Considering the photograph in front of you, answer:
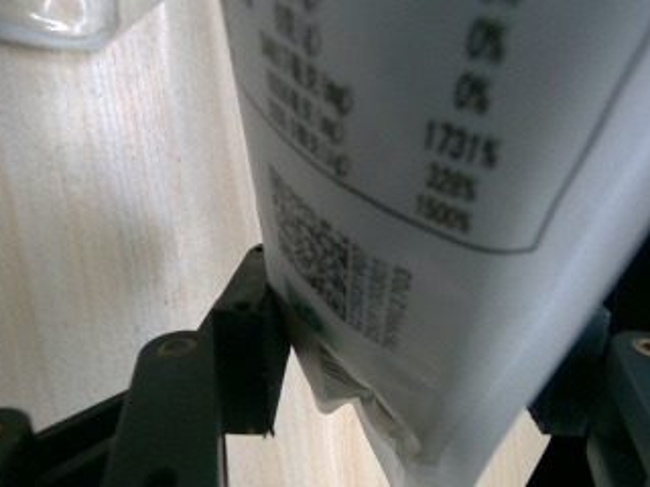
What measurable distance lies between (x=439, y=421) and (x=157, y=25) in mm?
168

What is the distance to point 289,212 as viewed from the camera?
61 mm

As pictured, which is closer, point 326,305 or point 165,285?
point 326,305

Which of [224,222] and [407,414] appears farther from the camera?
[224,222]

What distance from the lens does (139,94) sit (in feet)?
0.534

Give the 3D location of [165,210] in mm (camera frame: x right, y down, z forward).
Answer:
(-60, -13, 171)

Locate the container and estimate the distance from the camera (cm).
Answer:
(43, 21), 14.1 cm

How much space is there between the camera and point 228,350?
0.076 m

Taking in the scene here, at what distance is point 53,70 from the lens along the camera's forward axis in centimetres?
14.3

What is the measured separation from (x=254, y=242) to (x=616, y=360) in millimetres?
157

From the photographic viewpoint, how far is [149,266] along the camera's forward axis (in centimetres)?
16.7

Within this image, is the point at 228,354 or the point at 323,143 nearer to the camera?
the point at 323,143

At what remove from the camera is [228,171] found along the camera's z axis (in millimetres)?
191

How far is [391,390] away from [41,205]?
0.127 metres

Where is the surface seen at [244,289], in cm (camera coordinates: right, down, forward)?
(-1.5, 0.8, 8.3)

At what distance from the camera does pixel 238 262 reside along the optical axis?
195 mm

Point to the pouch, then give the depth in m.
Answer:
(429, 203), 0.044 m

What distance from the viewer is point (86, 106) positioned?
150mm

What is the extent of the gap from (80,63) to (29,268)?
68mm
